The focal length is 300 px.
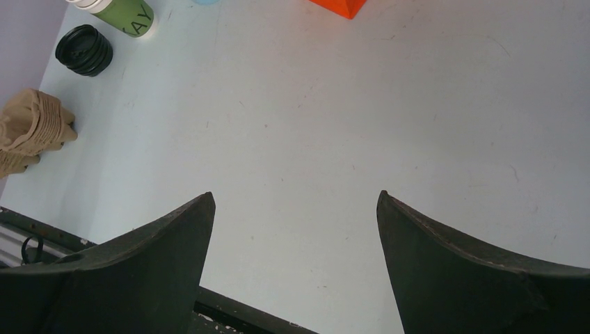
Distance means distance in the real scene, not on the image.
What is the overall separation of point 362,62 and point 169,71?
0.342 meters

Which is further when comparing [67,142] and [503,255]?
[67,142]

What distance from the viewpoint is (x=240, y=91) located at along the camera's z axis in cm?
47.4

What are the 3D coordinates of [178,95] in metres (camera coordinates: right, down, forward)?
(-0.206, -0.124, 0.516)

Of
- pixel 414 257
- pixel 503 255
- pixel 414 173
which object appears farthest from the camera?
pixel 414 173

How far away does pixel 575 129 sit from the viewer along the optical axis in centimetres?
31.8

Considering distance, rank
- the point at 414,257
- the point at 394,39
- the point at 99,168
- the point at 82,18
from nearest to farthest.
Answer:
the point at 414,257 → the point at 394,39 → the point at 99,168 → the point at 82,18

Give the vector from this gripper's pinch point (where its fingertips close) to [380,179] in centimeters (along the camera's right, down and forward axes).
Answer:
(10.5, -0.1, 22.6)

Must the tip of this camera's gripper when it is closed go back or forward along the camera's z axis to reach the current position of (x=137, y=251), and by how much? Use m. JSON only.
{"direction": "back", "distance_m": 0.069}

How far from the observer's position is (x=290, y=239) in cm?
40.0

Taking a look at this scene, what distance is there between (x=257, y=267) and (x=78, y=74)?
52.4cm

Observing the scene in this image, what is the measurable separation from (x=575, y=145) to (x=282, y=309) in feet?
1.258

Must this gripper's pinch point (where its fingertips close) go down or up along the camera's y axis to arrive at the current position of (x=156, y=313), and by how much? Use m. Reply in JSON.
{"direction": "down", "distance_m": 0.027}

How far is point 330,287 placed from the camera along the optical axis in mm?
371

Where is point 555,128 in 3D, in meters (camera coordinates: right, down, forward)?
(0.282, -0.043, 0.324)

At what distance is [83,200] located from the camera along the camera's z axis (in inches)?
21.56

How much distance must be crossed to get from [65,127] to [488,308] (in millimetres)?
692

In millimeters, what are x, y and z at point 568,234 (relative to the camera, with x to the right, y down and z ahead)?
(277, 69, 303)

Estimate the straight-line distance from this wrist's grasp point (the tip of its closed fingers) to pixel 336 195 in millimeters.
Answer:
248

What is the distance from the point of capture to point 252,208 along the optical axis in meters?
0.428

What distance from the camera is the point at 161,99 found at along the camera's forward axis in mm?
528

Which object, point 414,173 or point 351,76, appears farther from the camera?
point 351,76

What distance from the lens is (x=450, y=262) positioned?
0.079 meters

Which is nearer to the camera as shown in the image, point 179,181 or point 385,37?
point 385,37

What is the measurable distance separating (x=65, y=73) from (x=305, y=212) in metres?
0.620

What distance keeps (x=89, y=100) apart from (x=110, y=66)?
81mm

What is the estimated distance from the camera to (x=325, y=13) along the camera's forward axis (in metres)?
0.449
